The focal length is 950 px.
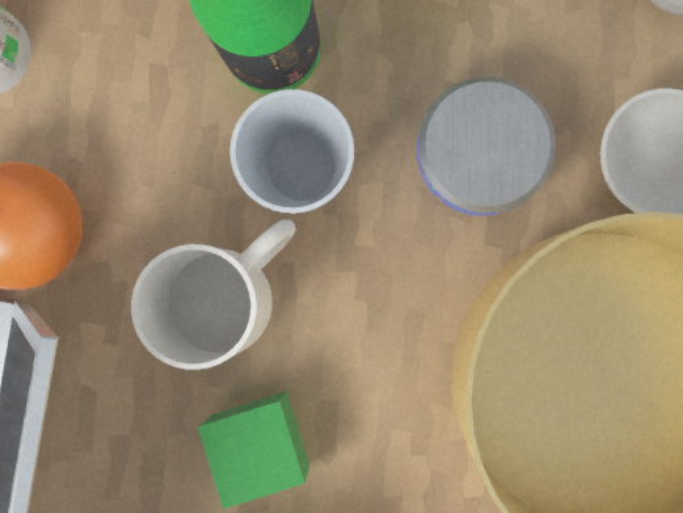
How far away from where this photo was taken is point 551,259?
607 mm

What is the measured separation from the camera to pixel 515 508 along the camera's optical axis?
55.3 centimetres

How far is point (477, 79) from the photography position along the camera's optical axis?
1.909ft

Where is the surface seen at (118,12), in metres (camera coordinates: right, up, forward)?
(-0.145, 0.159, 0.622)

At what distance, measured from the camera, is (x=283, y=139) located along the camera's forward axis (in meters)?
0.61

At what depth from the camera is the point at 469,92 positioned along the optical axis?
1.901ft

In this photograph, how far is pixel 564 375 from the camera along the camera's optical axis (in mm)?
605

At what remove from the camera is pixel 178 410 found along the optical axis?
61.5 centimetres

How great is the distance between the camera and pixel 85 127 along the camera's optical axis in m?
0.62

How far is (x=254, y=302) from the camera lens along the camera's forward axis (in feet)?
1.73
